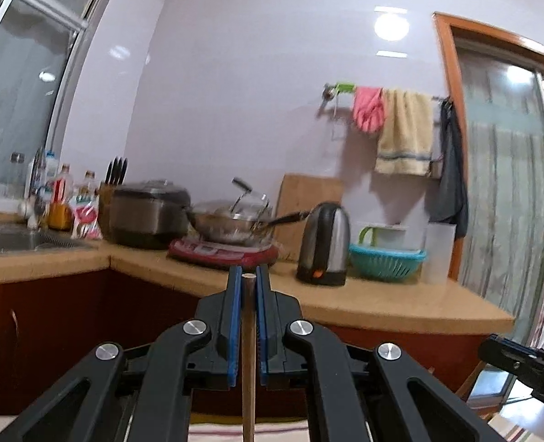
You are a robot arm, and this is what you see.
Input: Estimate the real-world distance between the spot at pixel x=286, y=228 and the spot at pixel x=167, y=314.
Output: 22.9 in
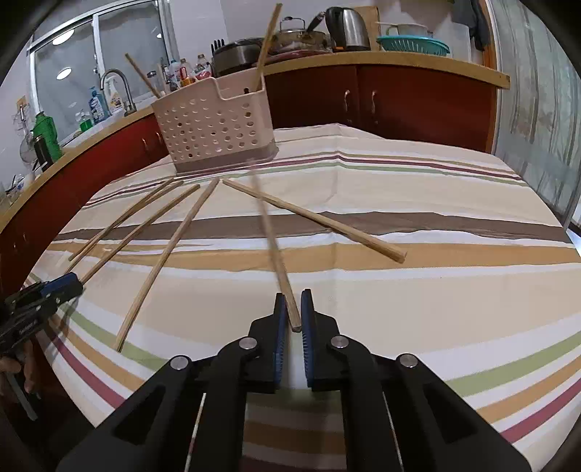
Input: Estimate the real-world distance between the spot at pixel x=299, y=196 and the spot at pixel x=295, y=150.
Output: 5.7 in
